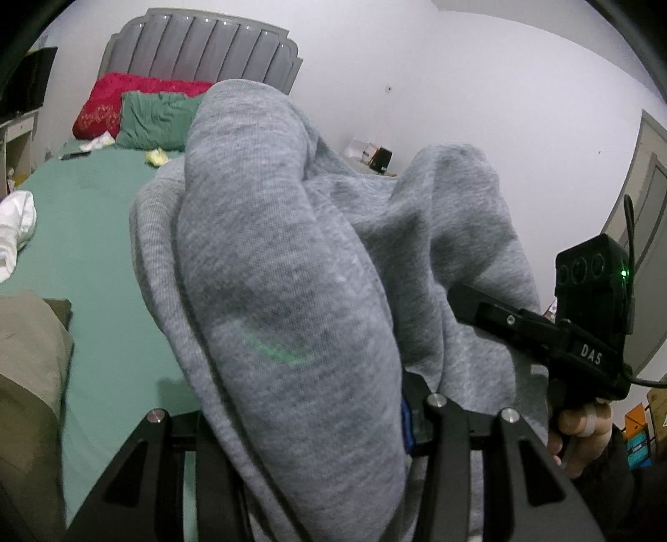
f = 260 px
[request] Which of these is closer to the viewer: the green pillow located at x=158, y=121 or the large grey knit garment located at x=292, y=258?
Options: the green pillow | the large grey knit garment
[reply] the large grey knit garment
[request] From the camera, how far is the point at x=305, y=209?
Options: 1.2in | 0.6in | 0.3in | 2.6in
[reply] 2.6in
[request] am i right that the point at x=206, y=392 is further from camera than the point at x=181, y=137
Options: No | Yes
[reply] No
